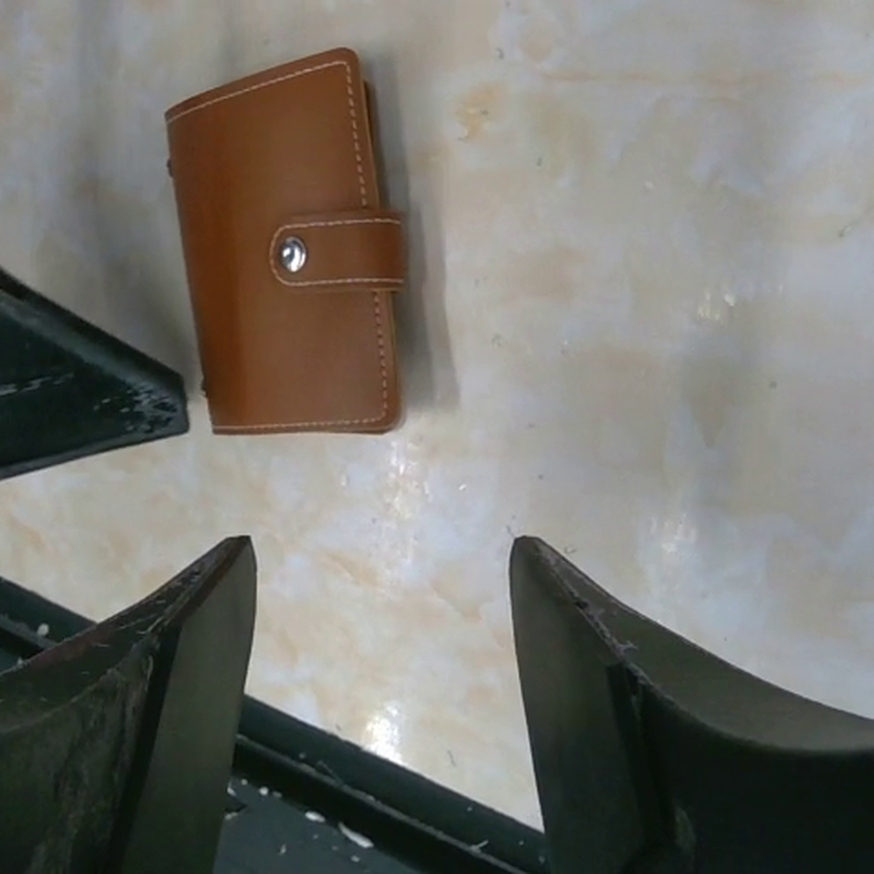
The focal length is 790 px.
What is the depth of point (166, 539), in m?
0.304
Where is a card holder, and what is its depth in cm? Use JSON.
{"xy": [292, 232], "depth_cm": 22.4}
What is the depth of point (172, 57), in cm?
26.1
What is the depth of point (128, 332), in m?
0.294
